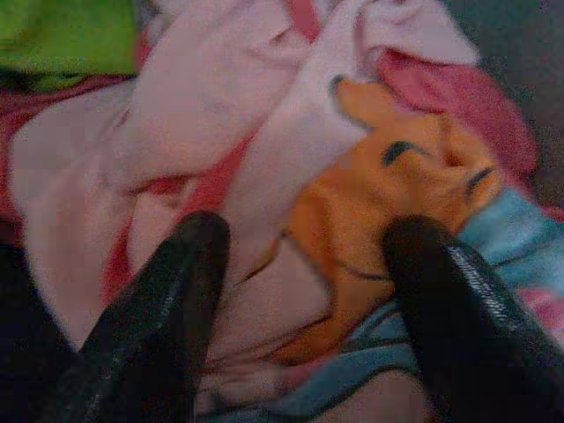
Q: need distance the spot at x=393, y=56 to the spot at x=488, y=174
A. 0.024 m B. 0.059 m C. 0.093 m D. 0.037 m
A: B. 0.059 m
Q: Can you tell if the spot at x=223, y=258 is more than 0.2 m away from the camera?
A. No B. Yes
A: A. No
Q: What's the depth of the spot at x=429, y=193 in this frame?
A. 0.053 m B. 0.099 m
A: B. 0.099 m
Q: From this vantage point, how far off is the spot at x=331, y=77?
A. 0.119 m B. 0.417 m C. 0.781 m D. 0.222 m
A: A. 0.119 m
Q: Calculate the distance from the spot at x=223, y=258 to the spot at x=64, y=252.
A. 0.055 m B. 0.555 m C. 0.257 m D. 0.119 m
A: A. 0.055 m
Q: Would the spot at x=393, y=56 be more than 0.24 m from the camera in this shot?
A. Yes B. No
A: B. No
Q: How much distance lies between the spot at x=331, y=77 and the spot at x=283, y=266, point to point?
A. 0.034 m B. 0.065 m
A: B. 0.065 m
